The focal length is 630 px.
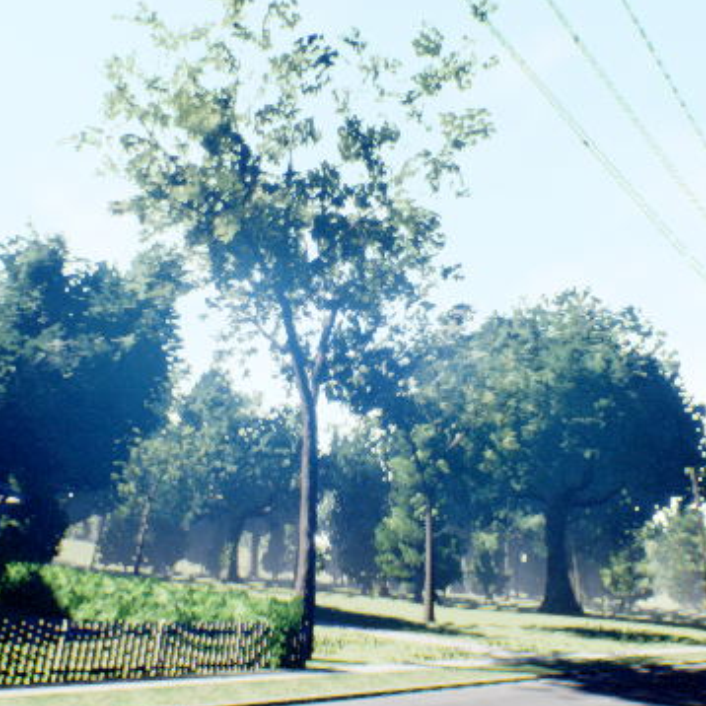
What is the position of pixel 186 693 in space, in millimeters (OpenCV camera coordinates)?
(-3672, 7357, 14209)

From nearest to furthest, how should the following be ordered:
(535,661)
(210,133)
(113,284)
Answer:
1. (210,133)
2. (535,661)
3. (113,284)

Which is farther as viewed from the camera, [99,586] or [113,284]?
[113,284]

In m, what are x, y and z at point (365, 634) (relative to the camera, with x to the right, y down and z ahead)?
(0.55, 13.79, 32.43)

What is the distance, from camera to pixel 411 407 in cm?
5379

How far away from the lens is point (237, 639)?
1807 cm

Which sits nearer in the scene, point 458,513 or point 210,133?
point 210,133

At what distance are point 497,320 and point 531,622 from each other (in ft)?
111

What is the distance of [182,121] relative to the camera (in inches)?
927

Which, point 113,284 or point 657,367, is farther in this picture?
point 657,367

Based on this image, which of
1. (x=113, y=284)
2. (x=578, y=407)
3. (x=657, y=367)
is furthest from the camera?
(x=657, y=367)

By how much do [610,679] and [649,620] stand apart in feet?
224

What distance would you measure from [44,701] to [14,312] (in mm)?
34727

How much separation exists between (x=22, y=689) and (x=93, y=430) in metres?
28.5

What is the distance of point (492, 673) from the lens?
2152 cm

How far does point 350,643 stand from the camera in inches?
1082

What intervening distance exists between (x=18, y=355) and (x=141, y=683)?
27.9 metres

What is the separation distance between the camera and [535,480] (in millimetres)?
73823

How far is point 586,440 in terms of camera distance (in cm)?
6271

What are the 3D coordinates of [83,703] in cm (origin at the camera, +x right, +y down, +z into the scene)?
(-520, 667, 1246)

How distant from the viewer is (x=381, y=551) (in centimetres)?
7871

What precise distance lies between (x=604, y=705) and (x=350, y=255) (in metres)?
16.5

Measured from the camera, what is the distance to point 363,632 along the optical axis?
33296 mm
